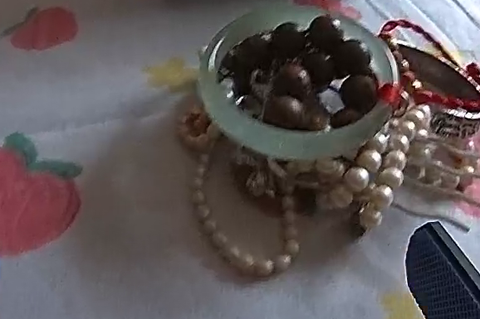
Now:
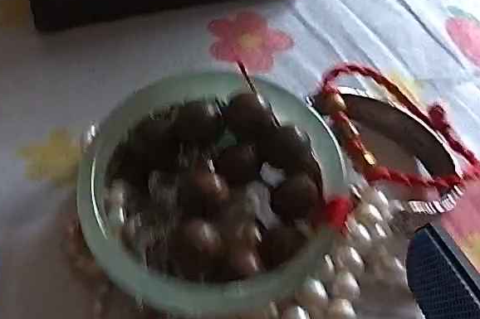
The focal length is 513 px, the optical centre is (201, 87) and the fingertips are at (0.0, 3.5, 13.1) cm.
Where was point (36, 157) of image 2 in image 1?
[156, 73]
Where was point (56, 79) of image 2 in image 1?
[174, 25]
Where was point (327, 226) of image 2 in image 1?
[382, 102]
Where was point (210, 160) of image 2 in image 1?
[297, 60]
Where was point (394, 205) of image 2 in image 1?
[435, 114]
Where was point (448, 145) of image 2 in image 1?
out of view
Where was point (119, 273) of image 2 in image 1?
[227, 127]
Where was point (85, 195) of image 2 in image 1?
[204, 77]
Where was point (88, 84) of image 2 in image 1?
[200, 29]
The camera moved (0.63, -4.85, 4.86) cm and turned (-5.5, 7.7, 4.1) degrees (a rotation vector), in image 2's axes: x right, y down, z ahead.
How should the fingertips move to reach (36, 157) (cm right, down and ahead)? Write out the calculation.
In image 1: (156, 73)
Lens distortion: small
With the camera's turn undone = (156, 73) rotated by (5.5, -7.7, -4.1) degrees = (82, 28)
Parallax in y = 28 - 157 = -129 px
Pixels from centre = 28 - 87 = -59 px
Depth = (focal length × move down - pixels from centre × move ahead) / parallax = (513 × (-4.85) - (-59) × 4.86) / (-129) = (-2488.05 - (-286.74)) / (-129) = -2201.31 / (-129) = 17.1 cm
Right of the camera ≈ -5.8 cm
Down from the camera ≈ 2.5 cm
Offset = (right, down, depth) - fingertips = (-5.8, 2.5, 17.1) - (0.0, 3.5, 13.1) = (-5.8, -1.0, 4.0) cm
Is that point where the fingertips would close? no
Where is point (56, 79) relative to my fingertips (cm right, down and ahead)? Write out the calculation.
In image 1: (174, 25)
Lens distortion: small
With the camera's turn undone = (174, 25) rotated by (5.5, -7.7, -4.1) degrees = (97, -23)
Parallax in y = -23 - 79 = -102 px
Pixels from centre = -23 - 87 = -110 px
Depth = (focal length × move down - pixels from centre × move ahead) / parallax = (513 × (-4.85) - (-110) × 4.86) / (-102) = (-2488.05 - (-534.6)) / (-102) = -1953.45 / (-102) = 19.2 cm
Right of the camera ≈ -5.6 cm
Down from the camera ≈ -0.3 cm
Offset = (right, down, depth) - fingertips = (-5.6, -0.3, 19.2) - (0.0, 3.5, 13.1) = (-5.6, -3.8, 6.1) cm
Is that point where the fingertips would close? no
